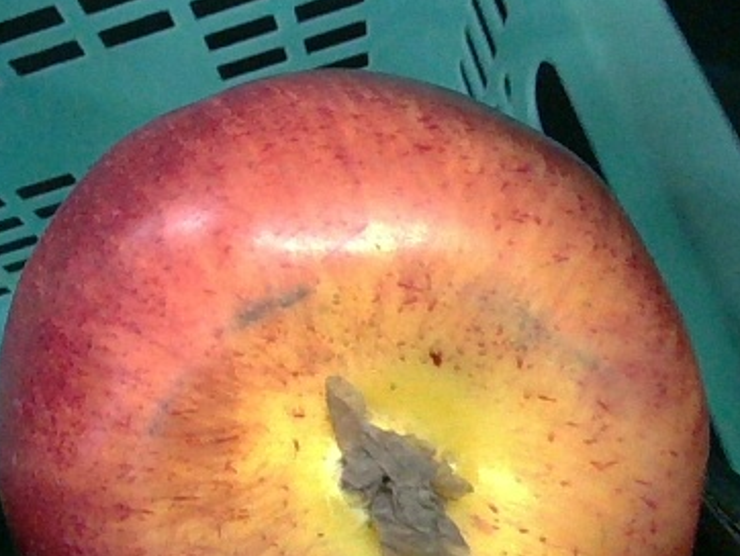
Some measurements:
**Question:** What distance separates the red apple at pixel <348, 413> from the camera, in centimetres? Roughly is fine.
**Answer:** 7

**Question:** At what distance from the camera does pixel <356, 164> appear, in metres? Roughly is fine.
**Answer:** 0.07

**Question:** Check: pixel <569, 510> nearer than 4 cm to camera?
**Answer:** no

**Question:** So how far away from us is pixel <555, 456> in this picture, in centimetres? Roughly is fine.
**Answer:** 7

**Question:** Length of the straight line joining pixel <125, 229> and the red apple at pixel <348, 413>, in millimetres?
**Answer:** 25

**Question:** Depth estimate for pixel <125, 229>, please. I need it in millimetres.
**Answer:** 69

